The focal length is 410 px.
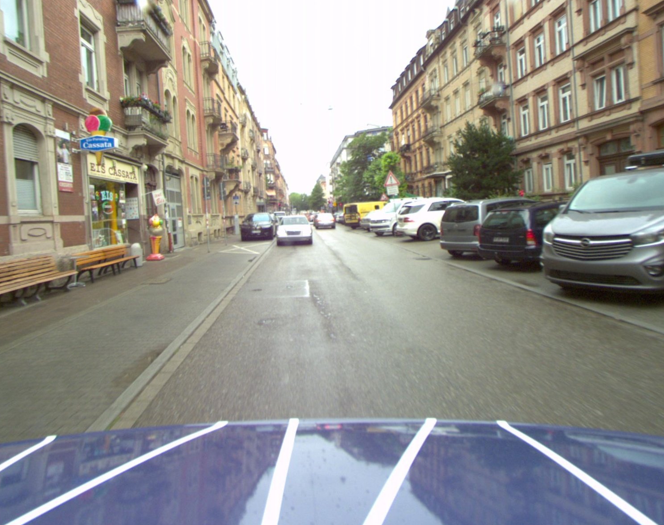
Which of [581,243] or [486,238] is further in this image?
[486,238]

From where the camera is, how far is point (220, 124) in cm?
2598

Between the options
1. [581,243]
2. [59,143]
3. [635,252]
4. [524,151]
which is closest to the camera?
[635,252]

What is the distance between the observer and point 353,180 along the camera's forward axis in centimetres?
5858

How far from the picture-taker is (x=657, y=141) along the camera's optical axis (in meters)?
17.1

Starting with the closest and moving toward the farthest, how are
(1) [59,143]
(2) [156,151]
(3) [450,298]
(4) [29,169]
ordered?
(3) [450,298] < (4) [29,169] < (1) [59,143] < (2) [156,151]

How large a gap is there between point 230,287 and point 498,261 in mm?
6089

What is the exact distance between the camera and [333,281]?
9856 mm

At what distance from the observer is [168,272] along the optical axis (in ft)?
39.2

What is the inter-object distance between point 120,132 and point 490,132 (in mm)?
25870

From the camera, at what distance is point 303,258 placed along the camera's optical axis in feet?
48.0

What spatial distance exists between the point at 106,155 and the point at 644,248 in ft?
35.9

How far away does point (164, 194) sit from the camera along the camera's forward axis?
1639cm

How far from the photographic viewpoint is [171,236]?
16881 millimetres

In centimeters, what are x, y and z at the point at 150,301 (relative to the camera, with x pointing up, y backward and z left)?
(-77, -797, 369)

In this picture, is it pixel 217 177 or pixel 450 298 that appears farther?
pixel 217 177

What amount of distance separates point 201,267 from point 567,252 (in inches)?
395

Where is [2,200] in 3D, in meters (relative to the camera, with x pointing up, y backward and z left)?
(1.18, -7.20, 6.43)

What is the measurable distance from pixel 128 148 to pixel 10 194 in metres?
5.99

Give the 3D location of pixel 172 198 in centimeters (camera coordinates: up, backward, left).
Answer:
(303, -1830, 763)

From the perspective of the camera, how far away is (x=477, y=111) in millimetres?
31426

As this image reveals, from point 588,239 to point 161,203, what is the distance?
1275 cm

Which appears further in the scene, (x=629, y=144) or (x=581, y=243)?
(x=629, y=144)
